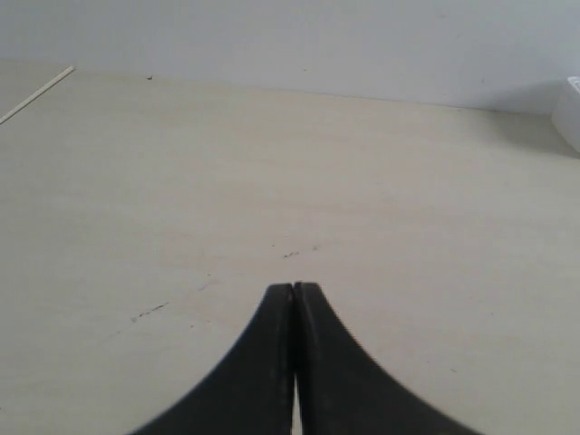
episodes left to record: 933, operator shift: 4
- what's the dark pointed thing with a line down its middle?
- the gripper's jaws
- Give the depth of the point at pixel <570, 109> relative to the camera. In inches, please.
- 23.3 in
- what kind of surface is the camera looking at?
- It's a pale, light wood-toned tabletop with a few dark scuff marks.
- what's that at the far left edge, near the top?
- a thin, pale stick
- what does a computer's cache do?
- It keeps recently or often used data close at hand so it can be read faster.
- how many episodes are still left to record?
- There are 933 episodes left to record.
